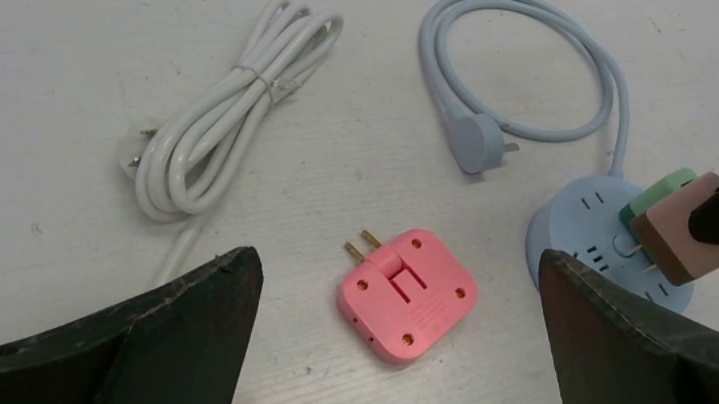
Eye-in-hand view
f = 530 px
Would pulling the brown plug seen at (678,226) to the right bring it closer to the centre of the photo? No.
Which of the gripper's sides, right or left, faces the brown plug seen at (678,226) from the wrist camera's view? Right.
